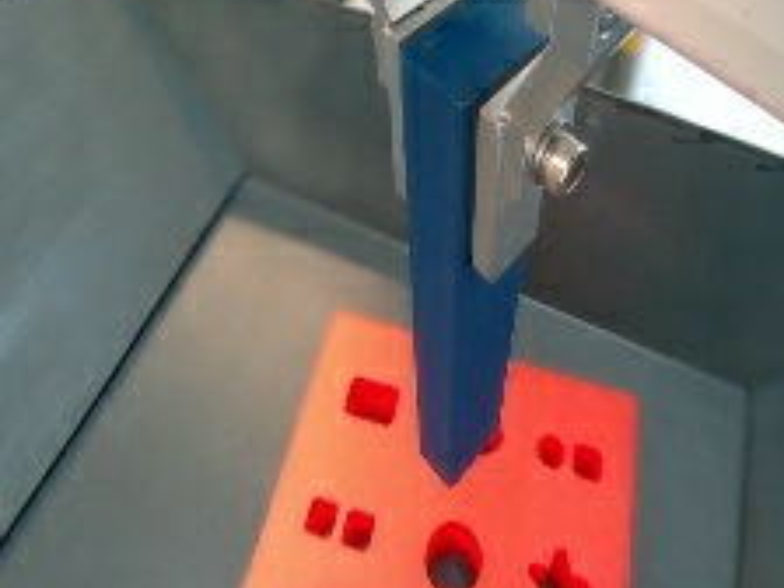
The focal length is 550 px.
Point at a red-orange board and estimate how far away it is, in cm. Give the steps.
Pixel: (554, 498)
Edge pixels: (260, 536), (627, 554)
Size in pixels = √((627 − 260)² + (554 − 536)²) = 367 px
Physical size ≈ 23.4 cm
Distance from the camera = focal length × physical size ÷ size in pixels = 550 × 23.4 ÷ 367 = 35.1 cm
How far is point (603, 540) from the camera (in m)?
0.350
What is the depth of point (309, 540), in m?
0.347
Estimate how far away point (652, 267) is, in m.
0.428
